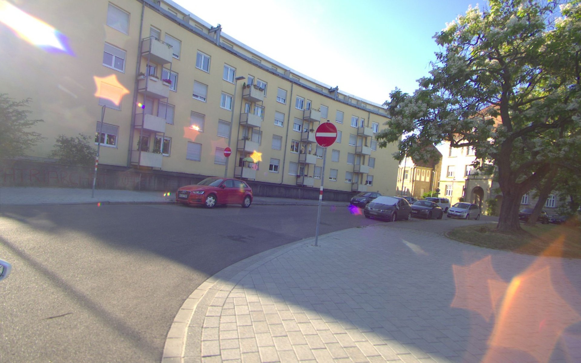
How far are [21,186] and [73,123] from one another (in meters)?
10.3

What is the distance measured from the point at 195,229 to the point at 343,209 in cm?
1657

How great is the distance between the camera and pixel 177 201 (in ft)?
43.0

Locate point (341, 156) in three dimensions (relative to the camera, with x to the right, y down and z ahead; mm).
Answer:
(7420, -4792, 44399)

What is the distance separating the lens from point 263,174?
1391 inches

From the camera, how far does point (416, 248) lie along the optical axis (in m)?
8.28

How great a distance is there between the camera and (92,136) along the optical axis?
69.1 ft

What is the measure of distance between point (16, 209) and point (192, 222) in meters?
4.74

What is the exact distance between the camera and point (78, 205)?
33.8ft

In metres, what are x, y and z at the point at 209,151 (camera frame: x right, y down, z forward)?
(-8.14, -3.65, 29.71)

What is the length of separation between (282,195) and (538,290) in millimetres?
22115

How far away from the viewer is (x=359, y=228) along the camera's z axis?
460 inches

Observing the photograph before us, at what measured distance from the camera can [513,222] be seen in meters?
13.3

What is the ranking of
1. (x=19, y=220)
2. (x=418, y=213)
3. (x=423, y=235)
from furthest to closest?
(x=418, y=213) → (x=423, y=235) → (x=19, y=220)

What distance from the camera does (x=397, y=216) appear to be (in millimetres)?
17415

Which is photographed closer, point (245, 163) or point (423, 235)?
point (423, 235)

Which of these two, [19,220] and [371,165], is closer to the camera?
[19,220]

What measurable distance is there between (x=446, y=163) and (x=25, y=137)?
216ft

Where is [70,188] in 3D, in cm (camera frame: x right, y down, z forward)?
(-975, -5, 1314)

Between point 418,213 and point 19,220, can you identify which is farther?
point 418,213

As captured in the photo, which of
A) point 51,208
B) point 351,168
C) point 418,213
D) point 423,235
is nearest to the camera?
point 51,208

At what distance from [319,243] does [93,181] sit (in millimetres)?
11909

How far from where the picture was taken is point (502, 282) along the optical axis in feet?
18.2
